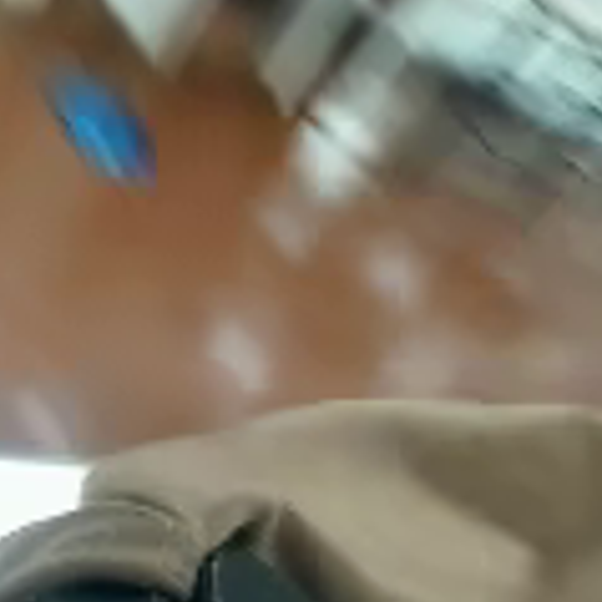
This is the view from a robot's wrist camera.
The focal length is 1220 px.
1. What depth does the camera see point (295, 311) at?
122.3 centimeters.
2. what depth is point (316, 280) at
128.9 centimeters.
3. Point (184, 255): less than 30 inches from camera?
No.
